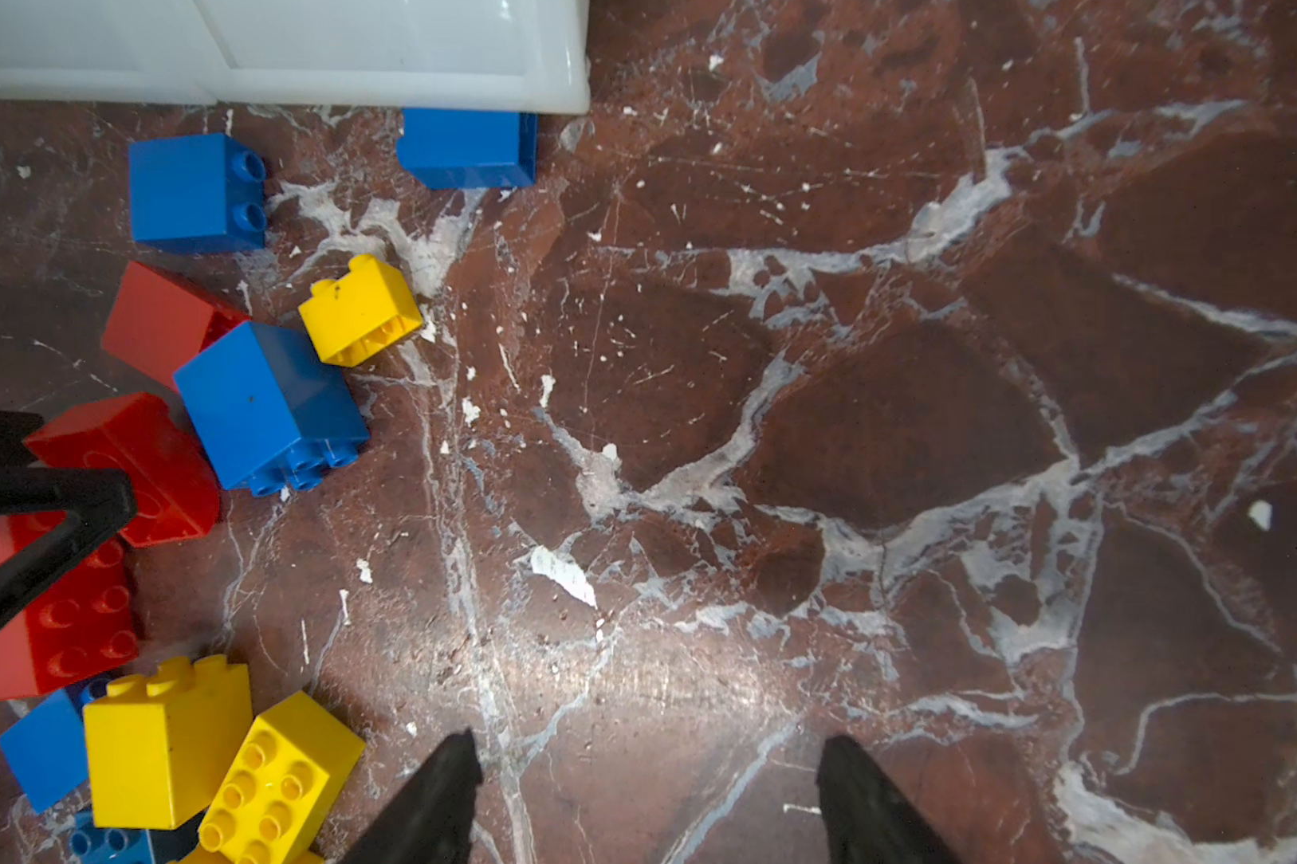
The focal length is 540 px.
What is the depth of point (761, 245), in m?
0.169
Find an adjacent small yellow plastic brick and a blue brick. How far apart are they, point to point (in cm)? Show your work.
Adjacent small yellow plastic brick: pixel (360, 313), depth ≈ 17.4 cm
Blue brick: pixel (275, 416), depth ≈ 16.2 cm
Offset in the image plane ≈ 3.7 cm
Depth offset = 17.4 − 16.2 = 1.2 cm
Distance = √(offset in the image plane² + depth offset²) = √(3.7² + 1.2²) = 3.9 cm
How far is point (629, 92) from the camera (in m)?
0.173
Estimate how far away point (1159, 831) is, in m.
0.156
